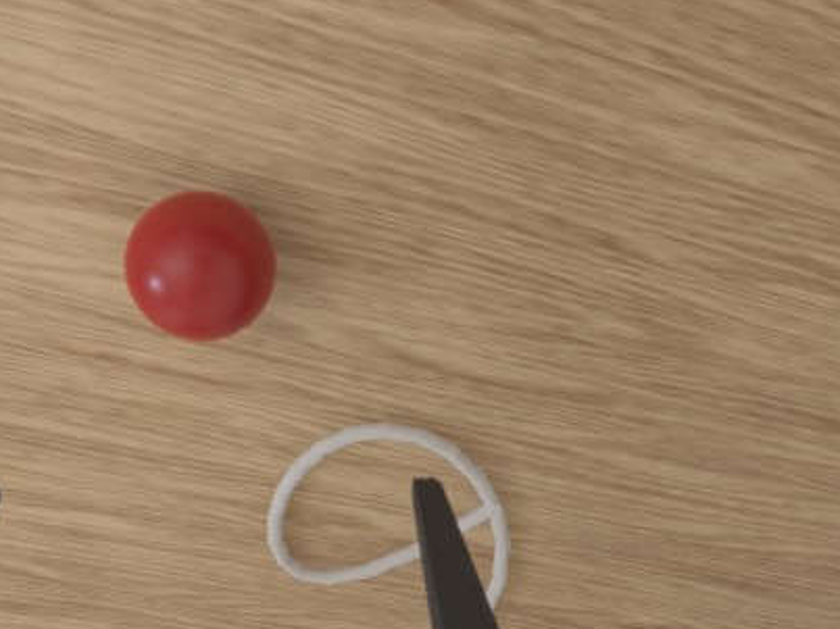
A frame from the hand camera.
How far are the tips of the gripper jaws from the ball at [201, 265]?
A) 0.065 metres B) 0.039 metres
A
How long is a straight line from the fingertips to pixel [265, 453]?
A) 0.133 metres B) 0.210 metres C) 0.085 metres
A
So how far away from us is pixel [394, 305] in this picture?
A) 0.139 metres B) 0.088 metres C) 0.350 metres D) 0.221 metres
D
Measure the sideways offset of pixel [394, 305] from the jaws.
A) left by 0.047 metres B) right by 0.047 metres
B
